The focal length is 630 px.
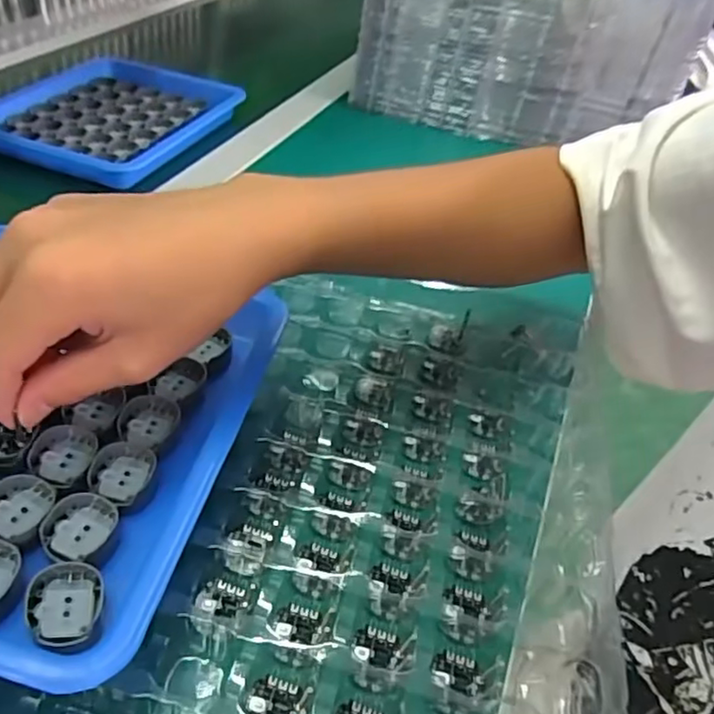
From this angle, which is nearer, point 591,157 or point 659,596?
point 659,596

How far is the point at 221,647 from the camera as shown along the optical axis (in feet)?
0.755

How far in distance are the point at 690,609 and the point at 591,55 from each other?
0.525m

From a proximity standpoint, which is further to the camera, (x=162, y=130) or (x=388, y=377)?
(x=162, y=130)

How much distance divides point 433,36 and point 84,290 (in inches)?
21.31

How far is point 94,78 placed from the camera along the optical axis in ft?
2.097

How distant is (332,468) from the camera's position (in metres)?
0.305

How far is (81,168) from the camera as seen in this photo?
1.639 ft

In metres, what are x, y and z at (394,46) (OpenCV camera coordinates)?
(0.031, -0.295, 0.656)

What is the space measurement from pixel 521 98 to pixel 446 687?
0.573m

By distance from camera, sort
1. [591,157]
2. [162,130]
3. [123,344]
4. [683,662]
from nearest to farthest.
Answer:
[123,344] → [683,662] → [591,157] → [162,130]

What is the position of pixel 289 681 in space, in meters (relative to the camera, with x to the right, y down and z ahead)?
(-0.026, 0.122, 0.224)

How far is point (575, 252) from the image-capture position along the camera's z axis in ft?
1.178

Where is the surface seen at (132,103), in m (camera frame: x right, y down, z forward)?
(-0.218, -0.239, 0.616)

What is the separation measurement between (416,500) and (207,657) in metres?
0.123

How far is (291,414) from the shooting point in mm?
331

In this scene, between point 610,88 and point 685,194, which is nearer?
point 685,194

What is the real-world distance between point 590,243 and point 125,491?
0.839 ft

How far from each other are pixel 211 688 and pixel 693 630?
7.74 inches

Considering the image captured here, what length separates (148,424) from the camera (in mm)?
269

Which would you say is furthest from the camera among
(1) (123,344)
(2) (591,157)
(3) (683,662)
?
(2) (591,157)

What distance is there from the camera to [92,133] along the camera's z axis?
556mm

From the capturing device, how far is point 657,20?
2.002 feet
